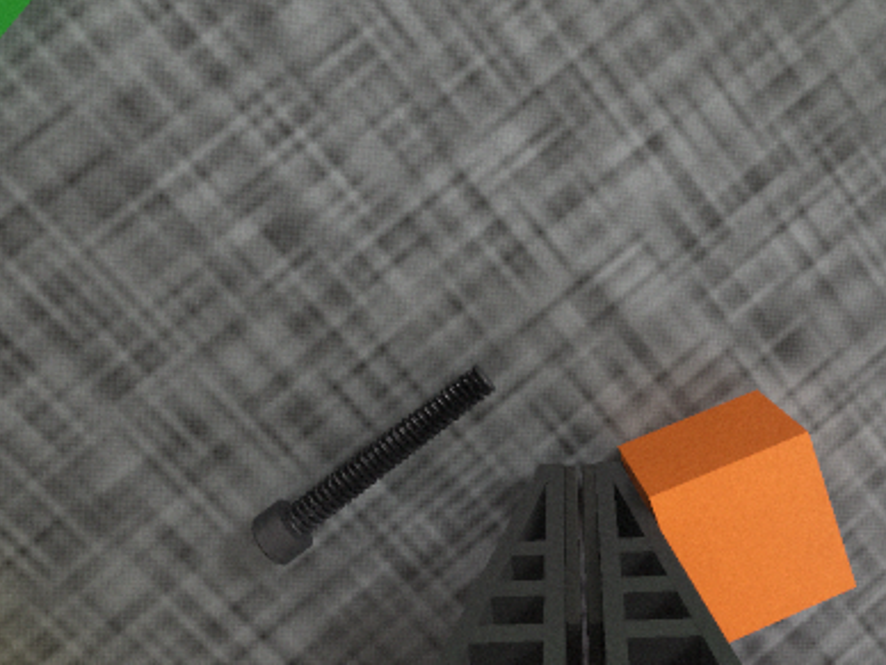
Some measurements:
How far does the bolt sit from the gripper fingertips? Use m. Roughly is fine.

0.04 m.

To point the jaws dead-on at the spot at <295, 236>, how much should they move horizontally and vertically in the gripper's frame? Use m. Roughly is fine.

Left: 0.05 m, then up: 0.04 m.

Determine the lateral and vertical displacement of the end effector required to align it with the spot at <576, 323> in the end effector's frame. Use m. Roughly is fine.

Left: 0.00 m, then up: 0.03 m.

